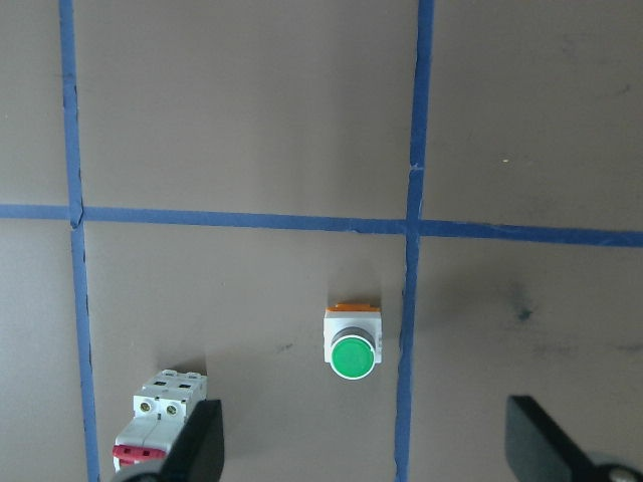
### What's nearer the camera in this picture, pixel (537, 420) or the circuit breaker located at (156, 414)? Return JSON.
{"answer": "pixel (537, 420)"}

### Estimate how far from the lens the green-capped button located at (353, 346) is. Give it in metres. Return JSON.
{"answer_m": 0.269}

### In this picture, how far from the camera is pixel (362, 415)? Give it in metres. Return JSON.
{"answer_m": 0.336}

### Guess how far pixel (513, 261) is from the lens. Give it in metres. Return JSON.
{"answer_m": 0.311}

### What's the camera's distance to pixel (35, 145)? Give it in metres. Return JSON.
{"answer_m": 0.325}

### From this vantage point, how far off is pixel (610, 204)? Give it in metres. Return JSON.
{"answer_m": 0.300}

### Is the separation between pixel (437, 293) and the camera under 0.8 meters? Return JSON.
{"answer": true}

### I want to know how far pixel (217, 165) is from the camera. Give it in metres. Return JSON.
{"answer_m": 0.316}

